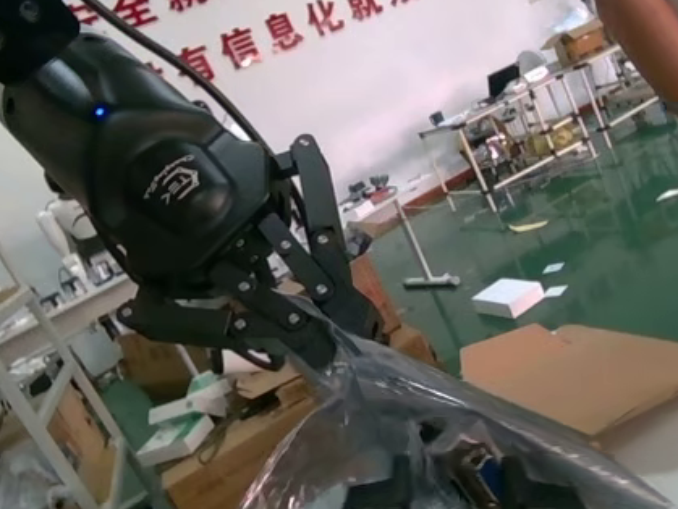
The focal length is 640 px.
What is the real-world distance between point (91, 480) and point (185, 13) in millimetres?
3819

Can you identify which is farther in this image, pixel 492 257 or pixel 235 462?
pixel 492 257

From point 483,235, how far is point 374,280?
199.0 centimetres

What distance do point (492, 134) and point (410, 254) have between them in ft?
4.26

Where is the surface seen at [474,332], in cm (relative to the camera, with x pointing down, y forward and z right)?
(32.9, 265.0, 57.8)

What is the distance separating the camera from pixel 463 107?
5347mm

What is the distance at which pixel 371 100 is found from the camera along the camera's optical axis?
516.4cm

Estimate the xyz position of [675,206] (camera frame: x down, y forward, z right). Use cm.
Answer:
(-23.4, 288.6, 162.0)

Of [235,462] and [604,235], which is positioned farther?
[604,235]

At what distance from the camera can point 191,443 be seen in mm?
1911

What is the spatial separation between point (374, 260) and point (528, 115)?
1.65 m

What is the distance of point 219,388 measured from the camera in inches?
81.91

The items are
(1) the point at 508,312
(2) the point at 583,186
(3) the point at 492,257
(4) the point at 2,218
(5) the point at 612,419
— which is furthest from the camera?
(4) the point at 2,218

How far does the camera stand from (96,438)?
2104mm

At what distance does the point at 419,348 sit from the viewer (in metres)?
1.90

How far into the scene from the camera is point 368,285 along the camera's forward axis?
2.00 meters

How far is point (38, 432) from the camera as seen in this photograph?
5.245 feet
